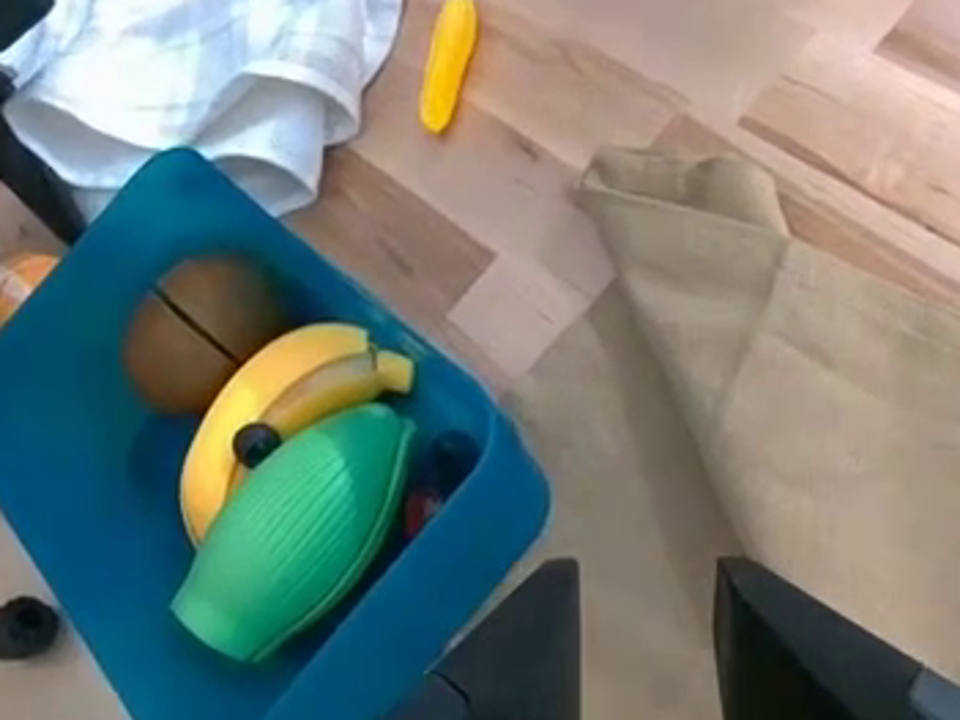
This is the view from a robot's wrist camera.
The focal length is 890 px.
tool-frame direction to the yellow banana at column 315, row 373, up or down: down
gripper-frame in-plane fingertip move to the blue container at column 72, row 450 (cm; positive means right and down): -19.5, 6.1
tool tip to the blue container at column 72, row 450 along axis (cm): 20.7
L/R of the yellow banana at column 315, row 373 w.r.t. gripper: left
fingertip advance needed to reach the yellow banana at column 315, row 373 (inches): 7.4
